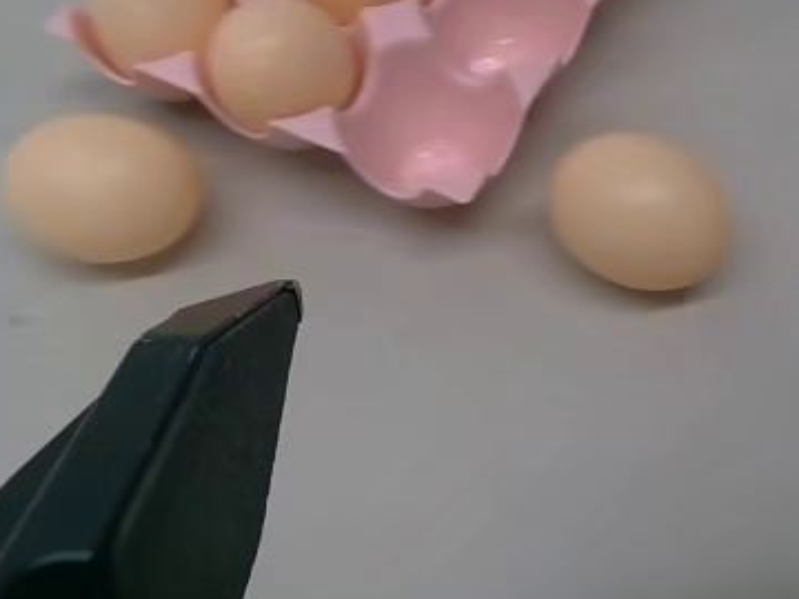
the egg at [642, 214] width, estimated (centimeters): 4.3
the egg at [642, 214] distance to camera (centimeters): 20.1
